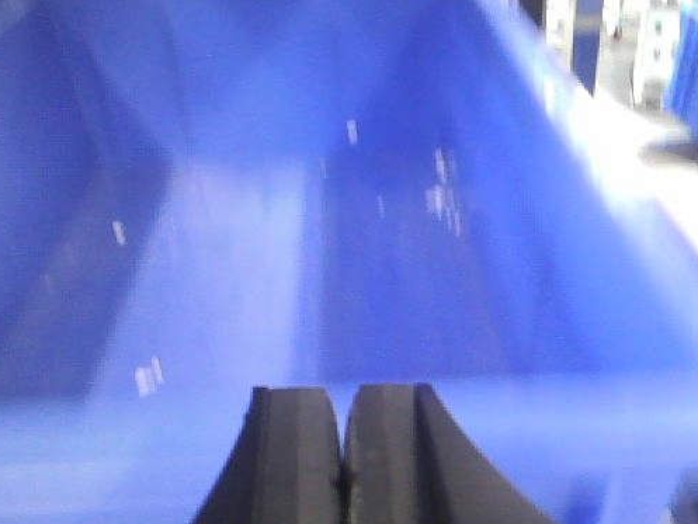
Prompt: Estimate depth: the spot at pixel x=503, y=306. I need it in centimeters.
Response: Maybe 42 cm.

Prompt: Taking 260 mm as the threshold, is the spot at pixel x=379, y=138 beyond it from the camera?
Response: Yes

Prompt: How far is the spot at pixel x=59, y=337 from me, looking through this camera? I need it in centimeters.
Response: Somewhere near 45 cm.

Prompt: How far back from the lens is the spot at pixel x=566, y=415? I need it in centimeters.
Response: About 17 cm from the camera.

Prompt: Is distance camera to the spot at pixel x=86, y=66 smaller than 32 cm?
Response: No

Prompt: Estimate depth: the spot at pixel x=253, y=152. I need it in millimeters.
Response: That's 625 mm.

